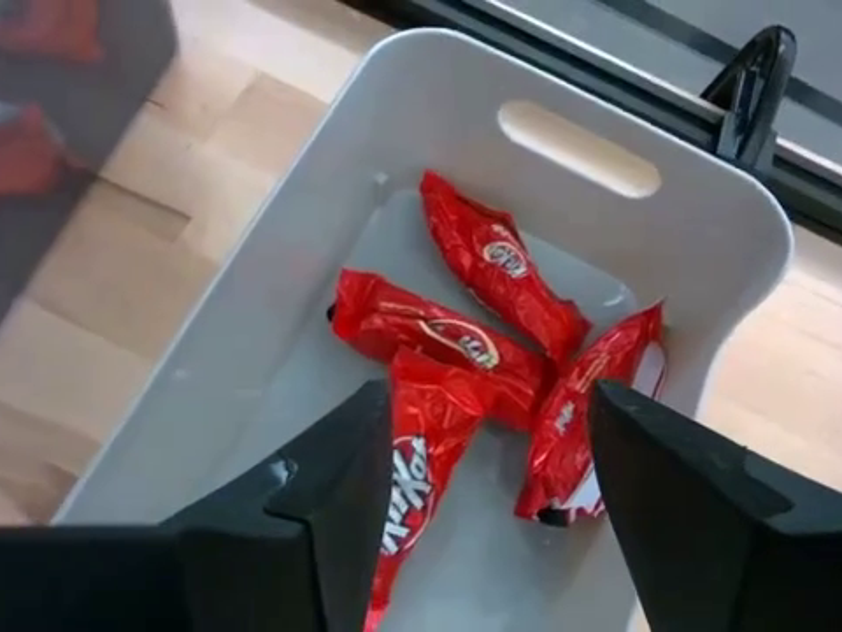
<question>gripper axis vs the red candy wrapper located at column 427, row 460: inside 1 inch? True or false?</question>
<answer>false</answer>
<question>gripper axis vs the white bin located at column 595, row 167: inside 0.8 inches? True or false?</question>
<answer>false</answer>
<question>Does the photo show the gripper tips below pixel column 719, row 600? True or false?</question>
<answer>False.</answer>
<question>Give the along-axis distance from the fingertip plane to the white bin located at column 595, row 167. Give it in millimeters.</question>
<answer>Approximately 110 millimeters.</answer>
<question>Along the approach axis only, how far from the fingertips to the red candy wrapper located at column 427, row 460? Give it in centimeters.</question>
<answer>Roughly 6.2 centimeters.</answer>
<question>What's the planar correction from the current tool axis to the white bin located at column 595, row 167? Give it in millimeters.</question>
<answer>Right by 40 millimeters and up by 32 millimeters.</answer>
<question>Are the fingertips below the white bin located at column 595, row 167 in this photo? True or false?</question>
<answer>True.</answer>
